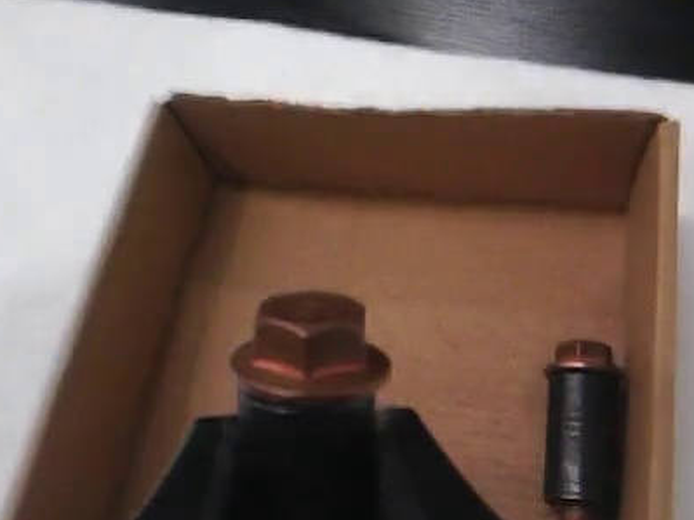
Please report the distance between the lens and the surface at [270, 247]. approx. 35.1 centimetres
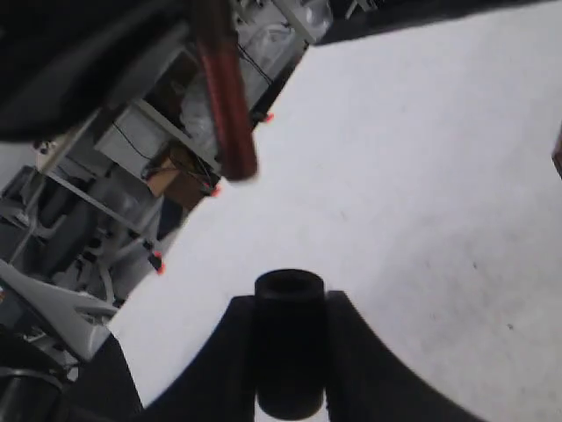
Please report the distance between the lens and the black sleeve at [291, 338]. approx. 10.0 centimetres
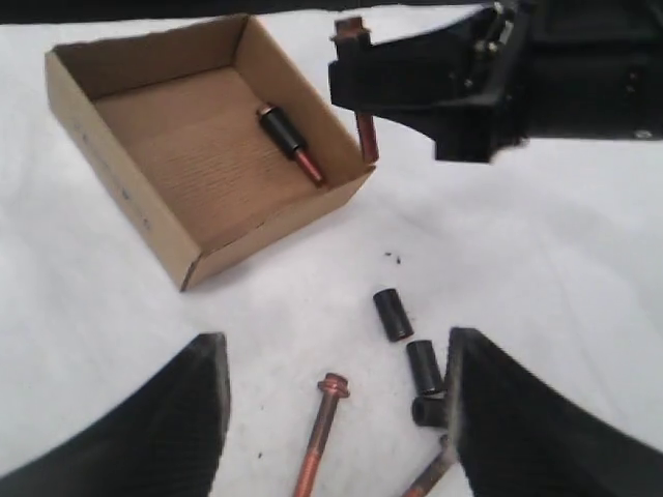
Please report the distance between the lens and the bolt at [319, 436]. approx. 29.0 centimetres
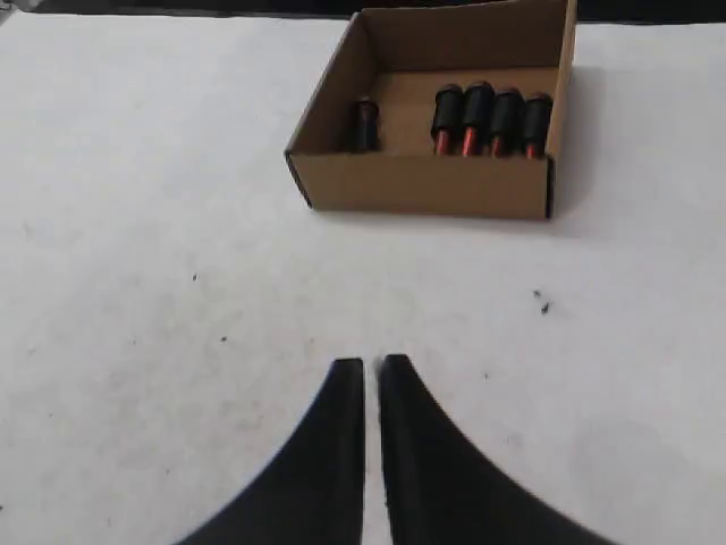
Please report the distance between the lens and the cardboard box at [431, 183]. approx. 30.6 centimetres
